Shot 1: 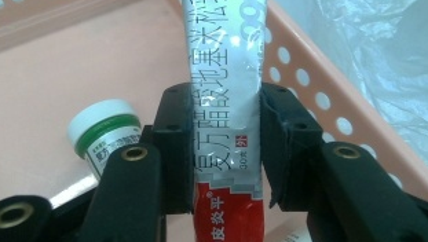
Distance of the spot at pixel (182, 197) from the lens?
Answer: 0.084m
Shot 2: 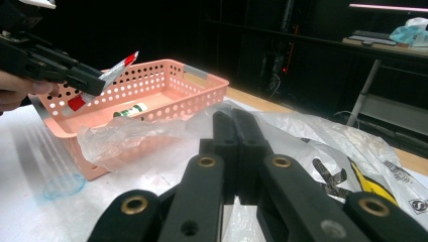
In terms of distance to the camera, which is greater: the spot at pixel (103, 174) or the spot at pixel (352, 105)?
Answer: the spot at pixel (352, 105)
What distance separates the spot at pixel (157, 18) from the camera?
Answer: 1.423m
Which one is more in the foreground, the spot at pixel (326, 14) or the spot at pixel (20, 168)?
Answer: the spot at pixel (20, 168)
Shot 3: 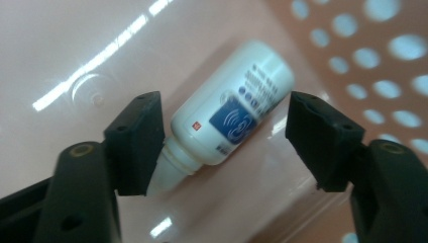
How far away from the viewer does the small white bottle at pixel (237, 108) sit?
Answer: 0.094m
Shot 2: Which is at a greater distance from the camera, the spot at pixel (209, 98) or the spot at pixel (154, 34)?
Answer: the spot at pixel (154, 34)
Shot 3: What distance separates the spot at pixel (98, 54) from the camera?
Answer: 0.107m
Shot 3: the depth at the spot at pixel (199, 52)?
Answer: 0.111m
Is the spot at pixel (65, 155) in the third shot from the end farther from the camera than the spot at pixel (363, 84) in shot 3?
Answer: yep
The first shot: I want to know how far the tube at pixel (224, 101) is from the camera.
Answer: 0.096m
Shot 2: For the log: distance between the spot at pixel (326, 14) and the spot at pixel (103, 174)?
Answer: 2.088m
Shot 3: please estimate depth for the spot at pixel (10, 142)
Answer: 0.108m
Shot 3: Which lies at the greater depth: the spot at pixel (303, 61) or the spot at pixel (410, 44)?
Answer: the spot at pixel (303, 61)
